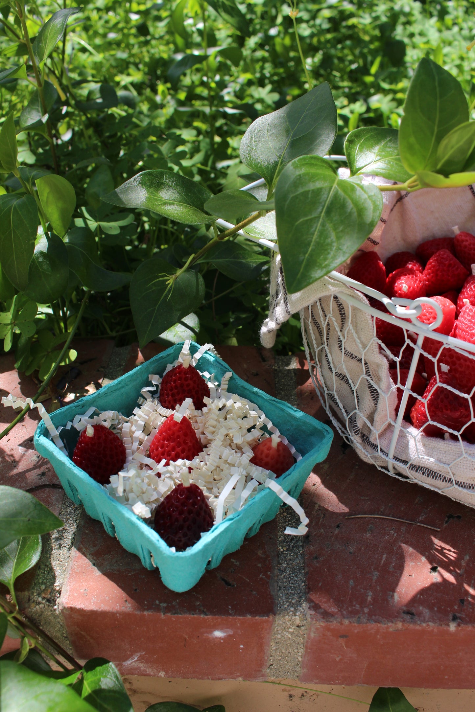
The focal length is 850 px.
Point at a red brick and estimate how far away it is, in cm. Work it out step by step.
Position in the image: (169, 616)
Edge pixels: (60, 602), (272, 619)
Size in pixels = √((272 − 60)² + (619 − 602)²) = 213 px
Physical size ≈ 10.1 cm
Distance from the camera = focal length × physical size ÷ size in pixels = 850 × 10.1 ÷ 213 = 40.3 cm
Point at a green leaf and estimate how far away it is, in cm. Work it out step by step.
Position in the image: (321, 218)
Edge pixels: (297, 291), (334, 170)
Size in pixels = √((334 − 297)² + (291 − 170)²) = 127 px
Physical size ≈ 5.1 cm
Distance from the camera = focal length × physical size ÷ size in pixels = 850 × 5.1 ÷ 127 = 34.1 cm
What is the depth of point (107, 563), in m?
0.411
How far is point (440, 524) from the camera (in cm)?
43.5
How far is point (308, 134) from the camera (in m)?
0.409
